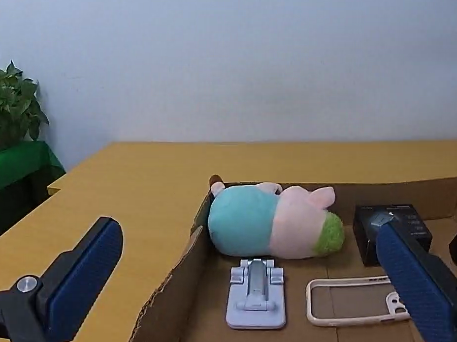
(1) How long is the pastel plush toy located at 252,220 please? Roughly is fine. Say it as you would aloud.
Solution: one hundred seventy-six millimetres
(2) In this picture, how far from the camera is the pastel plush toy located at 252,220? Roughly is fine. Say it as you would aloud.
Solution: three hundred seventy-one millimetres
